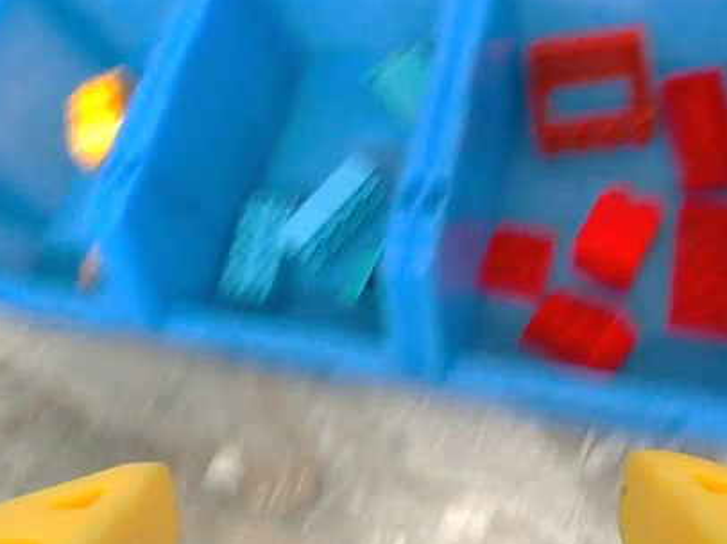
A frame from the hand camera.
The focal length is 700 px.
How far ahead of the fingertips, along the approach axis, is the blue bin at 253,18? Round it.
That'd be 0.36 m.
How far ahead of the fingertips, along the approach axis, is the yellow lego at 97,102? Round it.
That'd be 0.38 m.
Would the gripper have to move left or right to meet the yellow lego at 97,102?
Left for the yellow lego at 97,102.
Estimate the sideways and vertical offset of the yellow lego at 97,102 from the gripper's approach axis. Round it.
Move the gripper 0.19 m to the left and 0.05 m down.
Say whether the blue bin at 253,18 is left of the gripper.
Yep.
